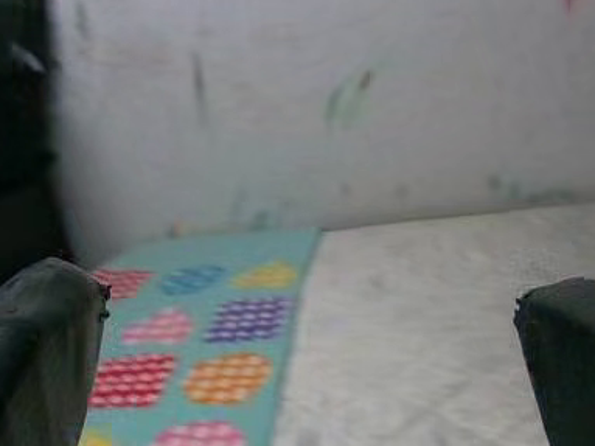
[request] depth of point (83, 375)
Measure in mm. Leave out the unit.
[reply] 92
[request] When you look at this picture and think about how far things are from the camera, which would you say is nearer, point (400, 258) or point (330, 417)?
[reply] point (330, 417)
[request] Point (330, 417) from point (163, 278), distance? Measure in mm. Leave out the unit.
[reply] 549
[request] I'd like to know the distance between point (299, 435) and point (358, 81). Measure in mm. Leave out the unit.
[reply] 757
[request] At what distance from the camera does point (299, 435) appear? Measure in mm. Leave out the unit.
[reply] 706
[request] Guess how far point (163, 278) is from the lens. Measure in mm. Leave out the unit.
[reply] 1178
